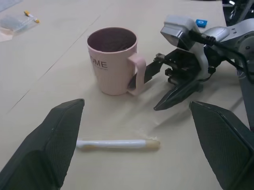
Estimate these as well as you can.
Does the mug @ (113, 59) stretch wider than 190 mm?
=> no
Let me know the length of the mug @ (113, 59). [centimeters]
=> around 12 cm
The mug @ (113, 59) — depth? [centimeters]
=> around 23 cm
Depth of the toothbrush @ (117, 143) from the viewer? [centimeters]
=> around 23 cm
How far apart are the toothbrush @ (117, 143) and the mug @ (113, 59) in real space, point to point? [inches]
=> around 5 in
